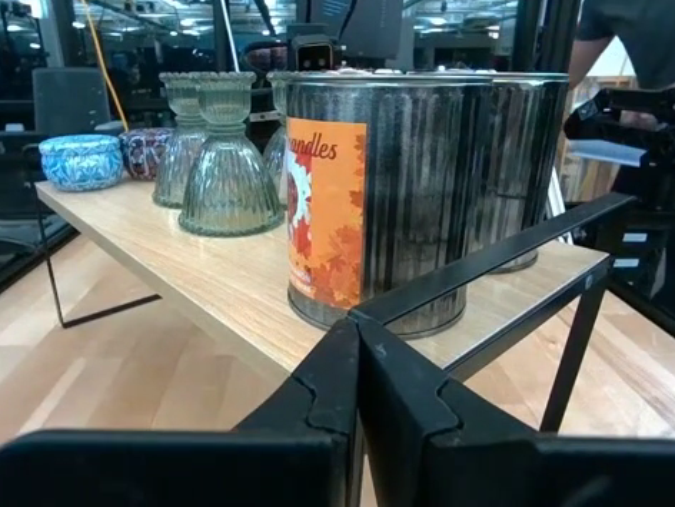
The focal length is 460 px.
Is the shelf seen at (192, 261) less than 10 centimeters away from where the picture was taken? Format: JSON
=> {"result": false}
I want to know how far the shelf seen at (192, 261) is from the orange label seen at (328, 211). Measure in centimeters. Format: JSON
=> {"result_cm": 11.0}
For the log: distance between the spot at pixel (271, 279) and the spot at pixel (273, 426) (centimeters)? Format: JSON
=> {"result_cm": 16.2}
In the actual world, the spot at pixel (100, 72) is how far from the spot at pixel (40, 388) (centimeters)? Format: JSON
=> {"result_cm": 344.4}
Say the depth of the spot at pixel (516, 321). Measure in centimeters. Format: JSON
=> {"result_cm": 18.9}
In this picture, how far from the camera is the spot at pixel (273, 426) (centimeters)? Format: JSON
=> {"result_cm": 5.9}
